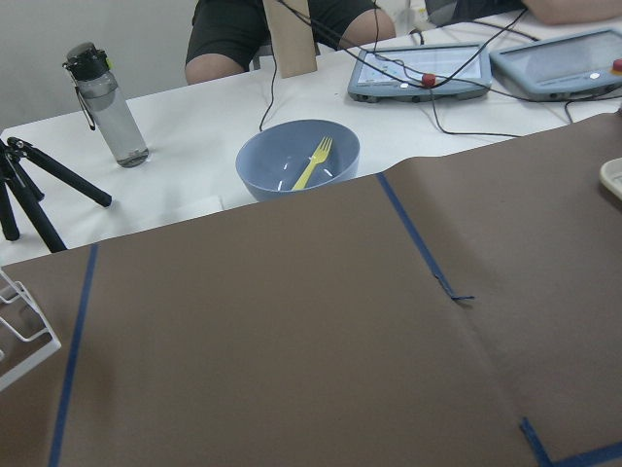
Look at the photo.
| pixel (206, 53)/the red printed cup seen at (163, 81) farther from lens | not found |
| yellow fork pixel | (318, 158) |
| depth of the white desk seen at (194, 127) | 993 millimetres |
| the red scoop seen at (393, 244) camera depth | no red scoop in view |
